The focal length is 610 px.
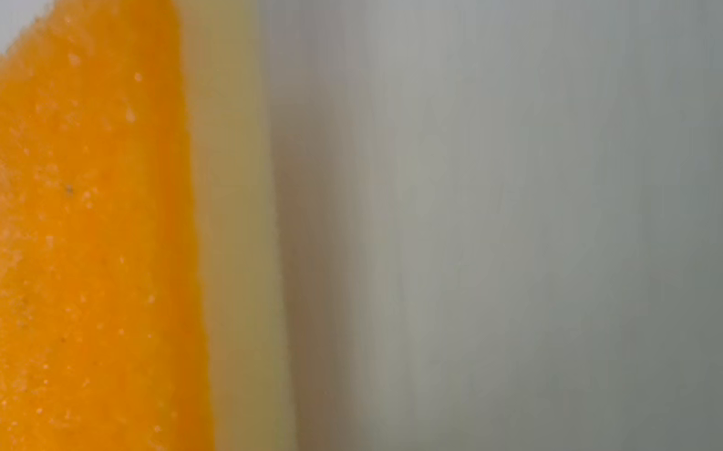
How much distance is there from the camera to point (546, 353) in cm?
8.5

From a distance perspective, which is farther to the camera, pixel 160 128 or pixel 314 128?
pixel 314 128

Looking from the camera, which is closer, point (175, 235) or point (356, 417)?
point (175, 235)

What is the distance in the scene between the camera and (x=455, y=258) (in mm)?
93

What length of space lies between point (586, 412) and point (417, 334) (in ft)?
0.078

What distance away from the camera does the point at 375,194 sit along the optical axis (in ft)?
0.330

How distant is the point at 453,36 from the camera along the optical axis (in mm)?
97

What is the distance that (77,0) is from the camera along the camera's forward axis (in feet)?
0.280

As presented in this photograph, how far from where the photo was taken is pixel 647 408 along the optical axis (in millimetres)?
79

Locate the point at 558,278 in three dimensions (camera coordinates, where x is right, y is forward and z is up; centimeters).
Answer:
(2.4, 8.6, -0.7)

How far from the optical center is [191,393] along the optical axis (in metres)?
0.075

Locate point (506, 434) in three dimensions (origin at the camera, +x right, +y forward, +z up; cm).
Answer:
(1.9, 8.6, -2.7)

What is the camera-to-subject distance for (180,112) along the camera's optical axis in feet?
0.257

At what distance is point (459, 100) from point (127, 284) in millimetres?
52

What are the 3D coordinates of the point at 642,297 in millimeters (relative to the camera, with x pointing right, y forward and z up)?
(31, 81, -9)

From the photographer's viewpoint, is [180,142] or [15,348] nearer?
[180,142]

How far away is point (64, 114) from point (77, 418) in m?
0.044

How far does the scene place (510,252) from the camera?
0.293ft

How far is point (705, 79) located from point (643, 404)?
0.034 metres

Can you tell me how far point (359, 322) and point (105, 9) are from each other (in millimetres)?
56
